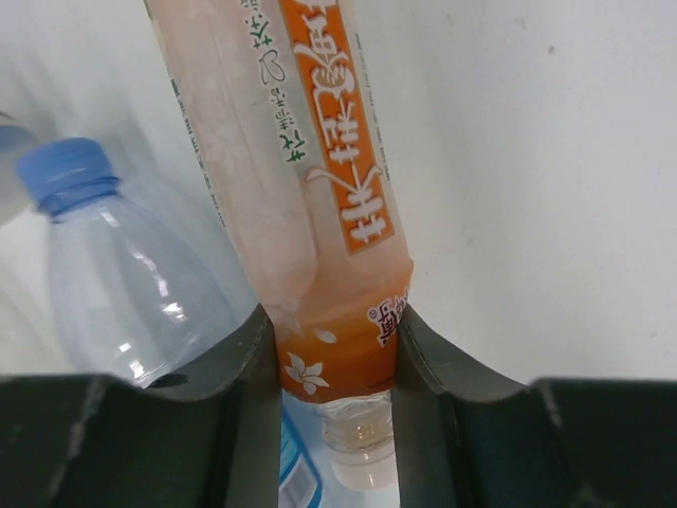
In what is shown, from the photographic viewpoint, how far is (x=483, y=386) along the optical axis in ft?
0.229

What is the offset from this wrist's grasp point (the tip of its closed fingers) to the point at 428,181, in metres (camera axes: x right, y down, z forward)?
(0.039, -0.050, 0.033)

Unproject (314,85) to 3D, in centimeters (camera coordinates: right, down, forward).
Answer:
(-0.7, -4.2, 10.0)

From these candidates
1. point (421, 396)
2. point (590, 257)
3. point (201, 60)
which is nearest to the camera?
point (421, 396)

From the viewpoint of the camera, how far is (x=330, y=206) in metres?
0.104

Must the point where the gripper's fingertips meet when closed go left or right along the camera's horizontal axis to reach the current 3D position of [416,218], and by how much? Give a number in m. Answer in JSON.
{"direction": "right", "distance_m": 0.034}

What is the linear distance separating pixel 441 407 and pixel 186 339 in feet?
0.421

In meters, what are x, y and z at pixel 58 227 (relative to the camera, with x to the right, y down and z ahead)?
(-0.115, -0.012, 0.165)

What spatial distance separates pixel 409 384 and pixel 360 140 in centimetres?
6.1

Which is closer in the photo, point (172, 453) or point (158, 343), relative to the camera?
point (172, 453)

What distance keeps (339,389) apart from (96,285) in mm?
108

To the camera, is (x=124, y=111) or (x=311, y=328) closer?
(x=311, y=328)

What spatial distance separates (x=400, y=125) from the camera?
0.180 metres

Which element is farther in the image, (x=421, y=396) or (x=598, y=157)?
(x=598, y=157)

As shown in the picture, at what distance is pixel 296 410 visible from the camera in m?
0.204

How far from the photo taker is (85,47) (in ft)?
0.621

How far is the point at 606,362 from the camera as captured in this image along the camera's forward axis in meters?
0.187

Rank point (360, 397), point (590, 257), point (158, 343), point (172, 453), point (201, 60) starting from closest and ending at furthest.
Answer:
point (172, 453)
point (201, 60)
point (360, 397)
point (158, 343)
point (590, 257)

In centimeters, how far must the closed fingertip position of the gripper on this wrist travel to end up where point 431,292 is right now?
5.9

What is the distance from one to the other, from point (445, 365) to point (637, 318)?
0.487ft

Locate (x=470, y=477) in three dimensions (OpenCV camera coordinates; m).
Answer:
(0.017, 0.030, 0.056)

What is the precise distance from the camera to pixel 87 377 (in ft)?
0.117

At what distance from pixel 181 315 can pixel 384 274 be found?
0.093m

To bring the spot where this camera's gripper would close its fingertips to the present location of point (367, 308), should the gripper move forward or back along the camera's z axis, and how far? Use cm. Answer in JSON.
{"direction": "back", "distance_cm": 3.8}

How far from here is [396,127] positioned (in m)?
0.180

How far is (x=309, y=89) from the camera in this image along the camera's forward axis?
0.327 feet
